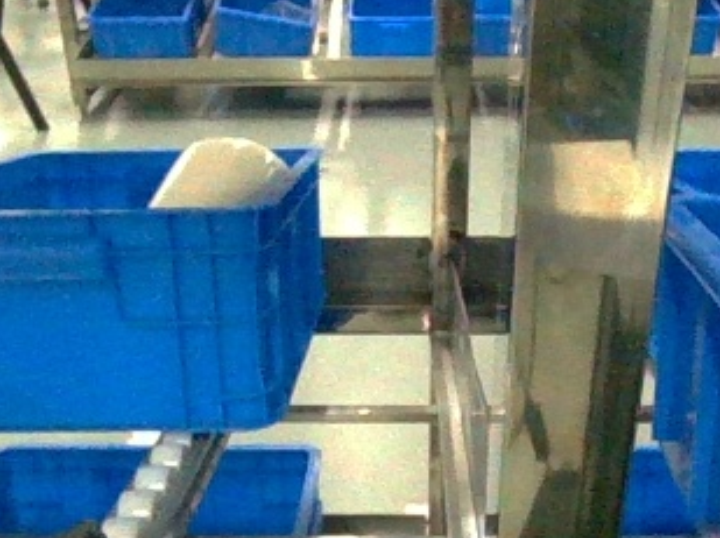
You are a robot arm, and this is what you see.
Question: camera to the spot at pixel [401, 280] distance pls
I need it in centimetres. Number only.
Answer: 104.0

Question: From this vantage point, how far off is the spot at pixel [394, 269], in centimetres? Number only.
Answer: 106.4

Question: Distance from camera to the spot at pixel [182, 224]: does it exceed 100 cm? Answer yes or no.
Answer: No

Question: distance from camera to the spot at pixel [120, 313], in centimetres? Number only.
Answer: 65.5

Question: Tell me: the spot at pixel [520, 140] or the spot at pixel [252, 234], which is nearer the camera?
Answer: spot at pixel [520, 140]

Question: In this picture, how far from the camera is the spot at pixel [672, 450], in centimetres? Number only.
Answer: 57.0

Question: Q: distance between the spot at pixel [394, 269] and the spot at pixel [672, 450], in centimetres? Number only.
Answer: 52.9

